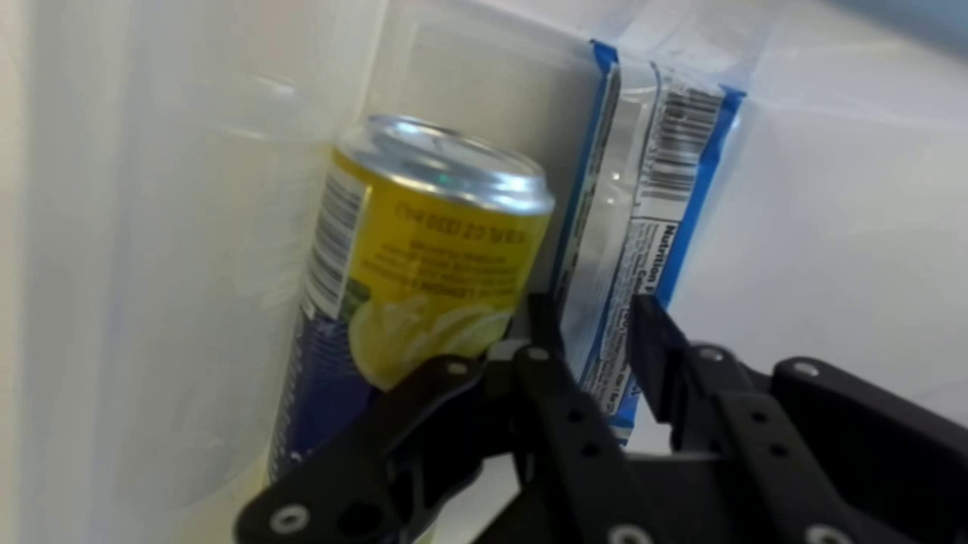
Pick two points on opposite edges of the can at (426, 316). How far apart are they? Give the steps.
Actual span ≈ 5.2 cm
Edges: (306, 292), (504, 332)
Span in the image = √((504 − 306)² + (332 − 292)²) = 202 px
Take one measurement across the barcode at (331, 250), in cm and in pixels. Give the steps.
Actual span ≈ 3.3 cm
Edges: (319, 307), (347, 178)
Span in the image = √((347 − 319)² + (307 − 178)²) = 132 px
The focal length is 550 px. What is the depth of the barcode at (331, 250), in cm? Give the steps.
Distance from the camera = focal length × actual span / span in the image = 550 × 3.3 / 132 = 13.8 cm
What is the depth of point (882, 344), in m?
0.23
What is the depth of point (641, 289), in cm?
18.5
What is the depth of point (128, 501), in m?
0.21
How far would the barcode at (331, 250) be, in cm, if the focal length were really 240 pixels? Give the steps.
Distance from the camera = focal length × actual span / span in the image = 240 × 3.3 / 132 = 6.0 cm
